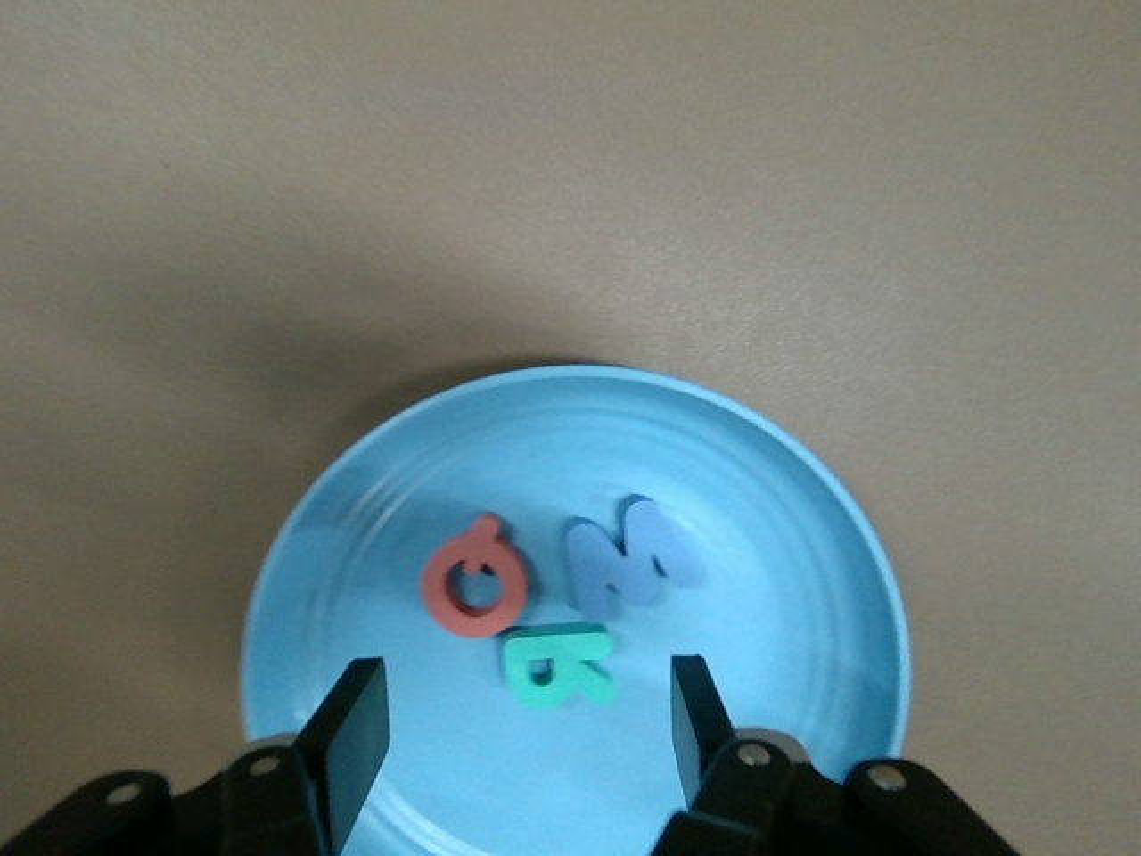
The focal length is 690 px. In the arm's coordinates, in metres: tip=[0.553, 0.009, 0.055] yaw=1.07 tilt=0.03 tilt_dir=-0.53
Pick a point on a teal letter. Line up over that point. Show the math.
Teal letter: at (548, 667)
Spot straight below the gripper: (538, 596)
Gap right in the picture ≈ 0.003 m
Gap up in the picture ≈ -0.022 m
Picture right, in the arm's axes = (cos(yaw), sin(yaw)) = (cos(1.07), sin(1.07)) = (0.480, 0.877)
Picture up, in the arm's axes = (-sin(yaw), cos(yaw)) = (-0.877, 0.480)
Move = gap right × picture right + gap up × picture up = 0.003 × (0.480, 0.877) + (-0.022) × (-0.877, 0.480) = (0.021, -0.008) m
New position = tip + move = (0.553, 0.009) + (0.021, -0.008) = (0.574, 0.001) m
Length of the move = √(0.021² + (-0.008)²) = 0.022 m
Lined up to begin with (within 0.02 m)? 0.022 ≥ 0.02, so no
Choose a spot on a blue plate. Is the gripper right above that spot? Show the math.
Blue plate: at (794, 616)
Spot straight below the gripper: (538, 596)
Gap right in the picture ≈ 0.081 m
Gap up in the picture ≈ -0.007 m
Picture right, in the arm's axes = (cos(yaw), sin(yaw)) = (cos(1.07), sin(1.07)) = (0.480, 0.877)
Picture up, in the arm's axes = (-sin(yaw), cos(yaw)) = (-0.877, 0.480)
Move = gap right × picture right + gap up × picture up = 0.081 × (0.480, 0.877) + (-0.007) × (-0.877, 0.480) = (0.045, 0.068) m
New position = tip + move = (0.553, 0.009) + (0.045, 0.068) = (0.598, 0.077) m
Length of the move = √(0.045² + 0.068²) = 0.082 m
Lined up (within 0.02 m)? 0.082 ≥ 0.02, so no
